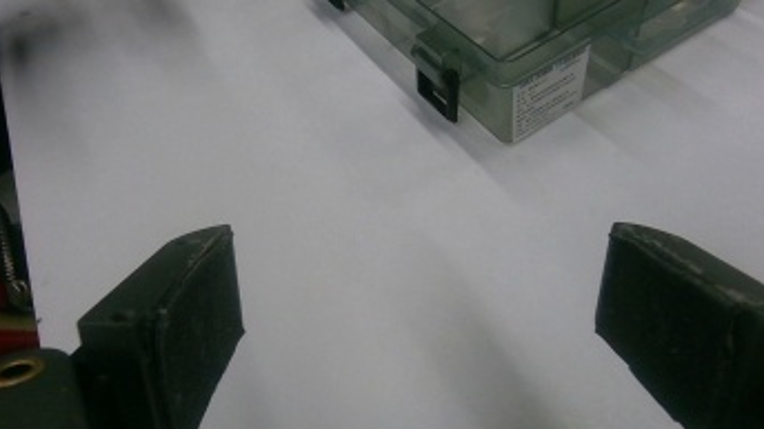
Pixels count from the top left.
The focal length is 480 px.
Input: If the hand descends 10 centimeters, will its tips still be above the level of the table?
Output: no
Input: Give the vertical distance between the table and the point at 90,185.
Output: roughly 0.0 centimeters
